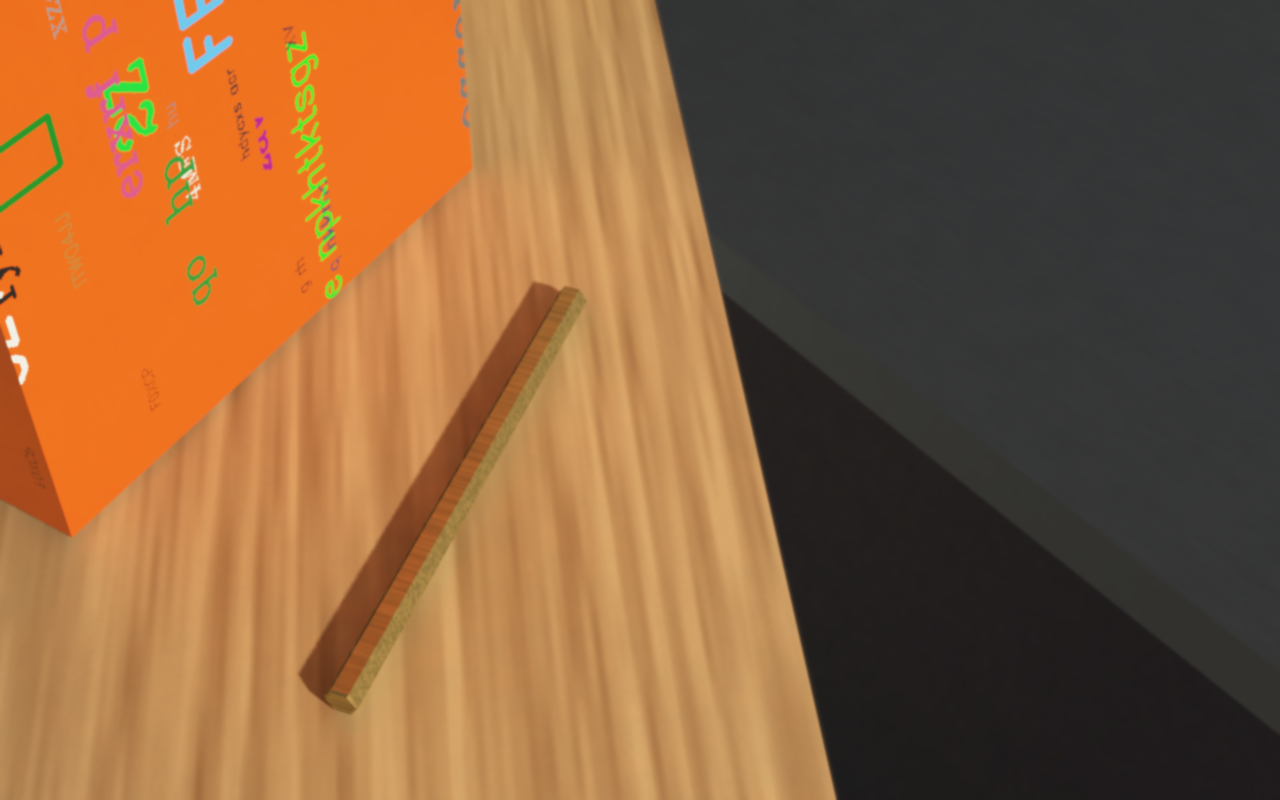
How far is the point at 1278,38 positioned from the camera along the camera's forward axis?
2.259m

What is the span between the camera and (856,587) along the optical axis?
725 millimetres

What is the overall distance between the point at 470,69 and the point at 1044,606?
0.368m

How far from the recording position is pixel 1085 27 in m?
2.274

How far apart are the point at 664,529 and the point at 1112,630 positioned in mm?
387

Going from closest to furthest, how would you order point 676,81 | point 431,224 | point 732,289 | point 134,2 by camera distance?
point 134,2 → point 431,224 → point 732,289 → point 676,81

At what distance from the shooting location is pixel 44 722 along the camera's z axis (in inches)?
9.08

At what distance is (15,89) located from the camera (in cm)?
20.9

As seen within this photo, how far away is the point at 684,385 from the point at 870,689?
505 millimetres

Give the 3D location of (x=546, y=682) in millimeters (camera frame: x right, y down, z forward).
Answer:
(-12, 37, 235)

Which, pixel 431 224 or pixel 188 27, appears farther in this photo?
pixel 431 224

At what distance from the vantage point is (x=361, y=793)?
223 mm

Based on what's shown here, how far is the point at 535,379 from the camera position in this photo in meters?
0.270

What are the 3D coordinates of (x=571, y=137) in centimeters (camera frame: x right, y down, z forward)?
(-1.2, -4.6, 31.7)

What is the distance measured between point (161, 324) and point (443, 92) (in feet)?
0.218

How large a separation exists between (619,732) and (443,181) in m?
0.111

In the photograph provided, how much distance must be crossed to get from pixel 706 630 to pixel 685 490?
0.082ft

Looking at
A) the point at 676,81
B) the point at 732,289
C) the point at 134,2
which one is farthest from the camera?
the point at 676,81

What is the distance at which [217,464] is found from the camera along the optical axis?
26.2cm

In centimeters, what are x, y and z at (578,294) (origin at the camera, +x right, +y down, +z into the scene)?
(-1.0, -1.6, 28.2)

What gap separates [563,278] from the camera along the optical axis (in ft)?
0.954

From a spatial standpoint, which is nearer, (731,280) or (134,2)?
(134,2)
